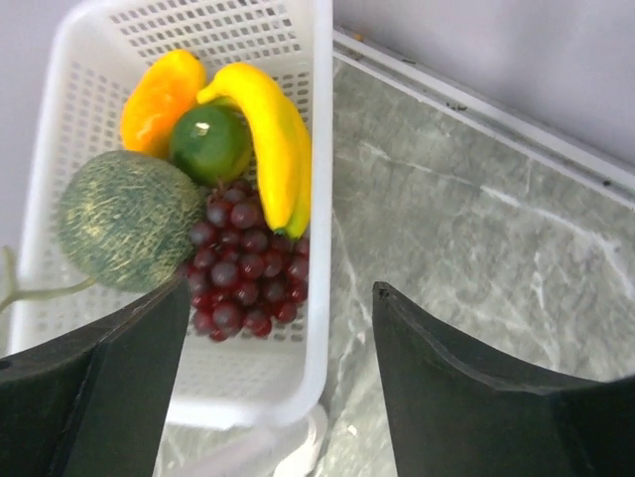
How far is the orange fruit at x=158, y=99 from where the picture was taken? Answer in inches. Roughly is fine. 15 inches
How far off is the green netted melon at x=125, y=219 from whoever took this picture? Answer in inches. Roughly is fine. 12 inches
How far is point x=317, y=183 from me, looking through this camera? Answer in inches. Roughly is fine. 11 inches
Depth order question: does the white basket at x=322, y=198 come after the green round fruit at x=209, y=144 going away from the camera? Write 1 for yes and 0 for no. 0
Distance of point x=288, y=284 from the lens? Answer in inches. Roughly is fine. 14 inches
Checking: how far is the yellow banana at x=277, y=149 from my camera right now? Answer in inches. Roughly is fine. 13 inches
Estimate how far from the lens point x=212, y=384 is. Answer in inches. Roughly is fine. 12 inches
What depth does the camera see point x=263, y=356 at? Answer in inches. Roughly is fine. 14 inches
